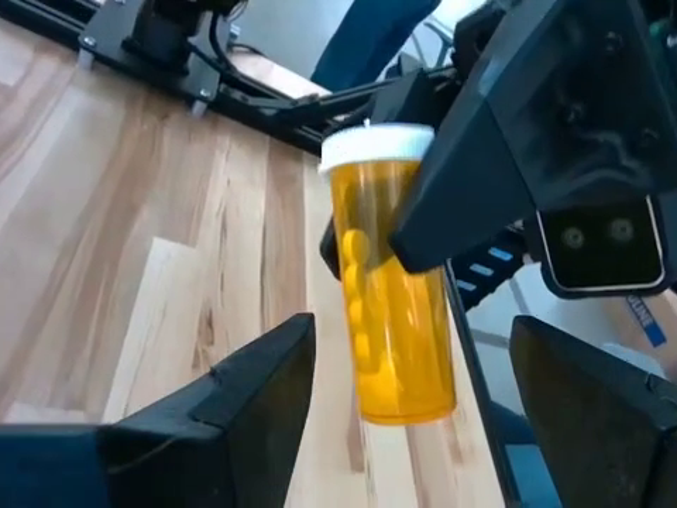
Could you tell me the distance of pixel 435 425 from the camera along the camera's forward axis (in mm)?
390

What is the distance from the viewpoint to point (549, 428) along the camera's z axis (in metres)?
0.085

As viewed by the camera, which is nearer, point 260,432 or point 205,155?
point 260,432

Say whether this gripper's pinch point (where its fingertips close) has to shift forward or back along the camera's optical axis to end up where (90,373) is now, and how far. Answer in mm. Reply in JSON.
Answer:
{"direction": "forward", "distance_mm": 176}

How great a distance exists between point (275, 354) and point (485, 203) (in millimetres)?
57

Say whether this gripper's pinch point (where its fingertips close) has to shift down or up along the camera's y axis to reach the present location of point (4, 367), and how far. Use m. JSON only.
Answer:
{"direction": "down", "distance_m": 0.042}

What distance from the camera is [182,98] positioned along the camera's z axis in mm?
491

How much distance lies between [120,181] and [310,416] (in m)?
0.243

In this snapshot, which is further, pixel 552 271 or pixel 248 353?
pixel 552 271

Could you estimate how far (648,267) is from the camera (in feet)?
0.457

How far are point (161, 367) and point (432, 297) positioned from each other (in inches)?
10.04

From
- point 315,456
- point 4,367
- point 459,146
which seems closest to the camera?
point 459,146

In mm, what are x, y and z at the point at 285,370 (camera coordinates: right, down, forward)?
(-9, 20, 80)

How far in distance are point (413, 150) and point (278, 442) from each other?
66mm

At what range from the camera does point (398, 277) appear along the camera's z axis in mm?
98

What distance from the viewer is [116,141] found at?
415mm

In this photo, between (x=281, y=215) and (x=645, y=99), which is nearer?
(x=645, y=99)

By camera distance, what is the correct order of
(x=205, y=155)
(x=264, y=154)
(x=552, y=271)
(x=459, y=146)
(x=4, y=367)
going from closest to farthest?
(x=459, y=146) → (x=552, y=271) → (x=4, y=367) → (x=205, y=155) → (x=264, y=154)

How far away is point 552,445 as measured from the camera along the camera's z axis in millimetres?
84

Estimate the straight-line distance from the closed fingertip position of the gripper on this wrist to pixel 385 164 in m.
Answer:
0.042

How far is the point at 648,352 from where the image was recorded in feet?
8.256

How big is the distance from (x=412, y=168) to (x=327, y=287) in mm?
336

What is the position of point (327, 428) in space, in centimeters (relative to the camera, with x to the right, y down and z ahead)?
(-0.7, 12.8, 33.7)

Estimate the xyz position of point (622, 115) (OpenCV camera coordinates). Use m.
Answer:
(0.073, -0.036, 0.110)

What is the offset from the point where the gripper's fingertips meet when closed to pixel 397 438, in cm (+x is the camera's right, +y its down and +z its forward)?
(2.7, 12.8, 25.4)

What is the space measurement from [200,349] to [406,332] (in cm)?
26.2

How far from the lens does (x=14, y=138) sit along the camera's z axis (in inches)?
14.33
